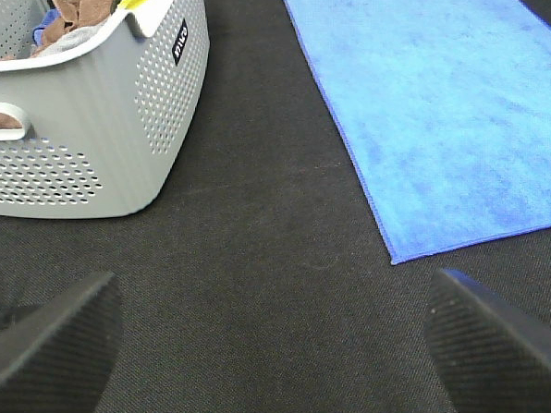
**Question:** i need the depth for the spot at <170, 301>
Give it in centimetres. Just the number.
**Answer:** 38.7

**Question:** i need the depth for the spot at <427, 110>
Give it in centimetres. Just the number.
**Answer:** 52.2

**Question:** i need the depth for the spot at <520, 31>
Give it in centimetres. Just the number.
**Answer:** 60.7

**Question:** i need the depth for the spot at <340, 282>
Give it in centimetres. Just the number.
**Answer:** 39.3

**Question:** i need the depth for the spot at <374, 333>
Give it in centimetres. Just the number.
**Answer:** 36.5

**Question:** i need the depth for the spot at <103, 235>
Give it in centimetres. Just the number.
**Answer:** 43.0

